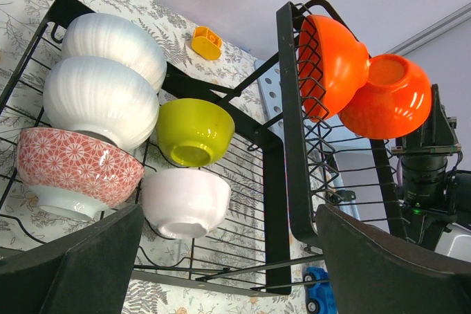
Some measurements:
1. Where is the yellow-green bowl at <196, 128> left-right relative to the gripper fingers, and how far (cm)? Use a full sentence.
Measured left/right from the fingertips, the yellow-green bowl at <196, 128> sits 4.7 cm to the left.
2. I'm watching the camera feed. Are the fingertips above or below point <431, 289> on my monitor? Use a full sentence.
The fingertips appear above point <431, 289> in the camera image.
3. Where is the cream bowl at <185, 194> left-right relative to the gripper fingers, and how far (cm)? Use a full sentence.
Measured left/right from the fingertips, the cream bowl at <185, 194> sits 5.1 cm to the left.
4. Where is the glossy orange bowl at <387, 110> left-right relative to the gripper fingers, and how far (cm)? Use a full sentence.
Measured left/right from the fingertips, the glossy orange bowl at <387, 110> sits 17.7 cm to the right.
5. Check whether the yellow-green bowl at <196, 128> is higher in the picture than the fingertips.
Yes.
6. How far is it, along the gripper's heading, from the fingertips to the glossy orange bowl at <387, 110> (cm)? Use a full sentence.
Along where the gripper points, the separation between its tips and the glossy orange bowl at <387, 110> is 18.9 cm.
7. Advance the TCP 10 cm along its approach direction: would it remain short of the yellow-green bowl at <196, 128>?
yes
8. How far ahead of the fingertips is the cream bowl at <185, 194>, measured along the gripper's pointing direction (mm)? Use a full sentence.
Along where the gripper points, the separation between its tips and the cream bowl at <185, 194> is 105 mm.
